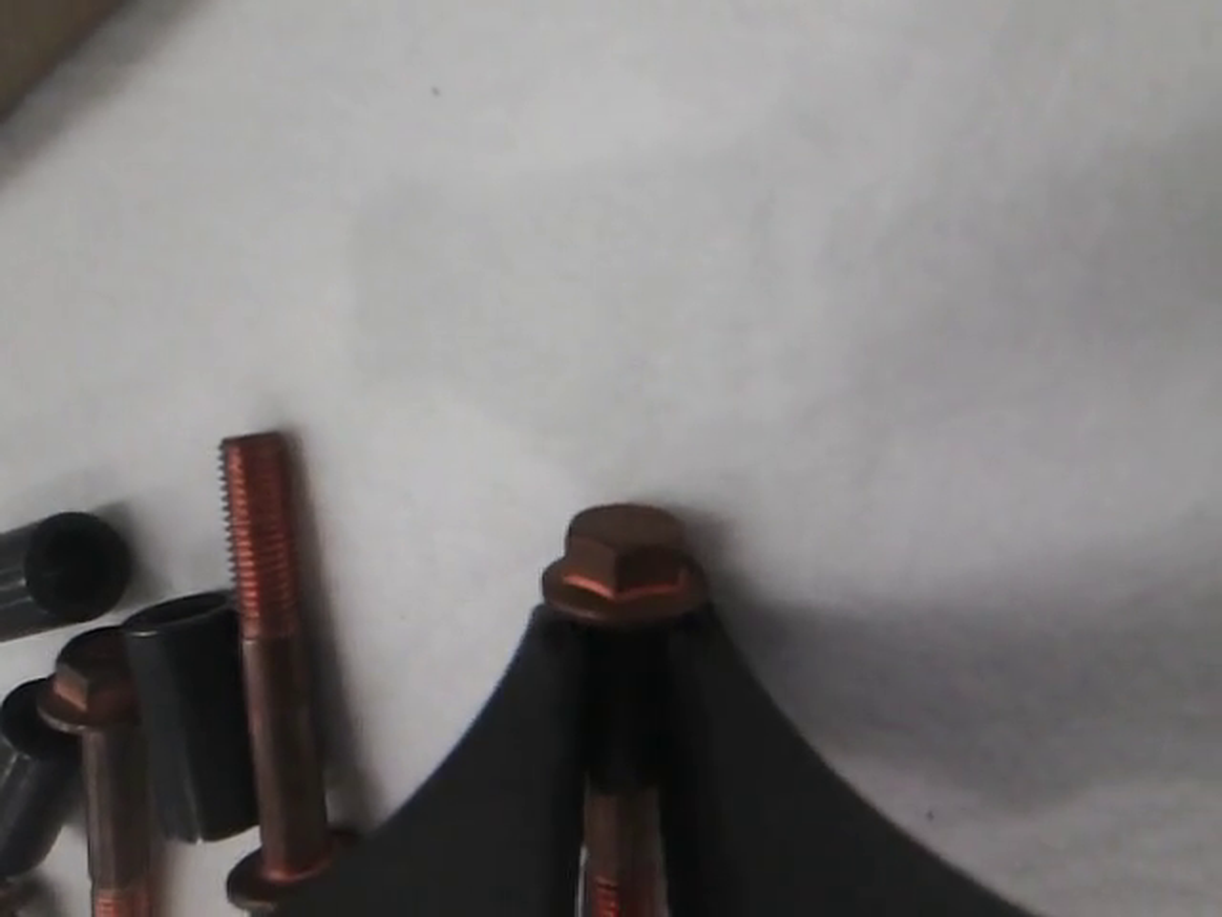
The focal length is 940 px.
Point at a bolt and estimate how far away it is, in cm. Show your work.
Location: (623, 558)
Endpoints: (552, 564), (699, 564)
Size in the image = 699 - 552 = 147 px
Actual size ≈ 1.7 cm
Depth = focal length × actual size / size in the image = 940 × 1.7 / 147 = 10.9 cm
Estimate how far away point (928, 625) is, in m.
0.104
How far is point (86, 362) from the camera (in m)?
0.143
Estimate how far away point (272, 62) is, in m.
0.124
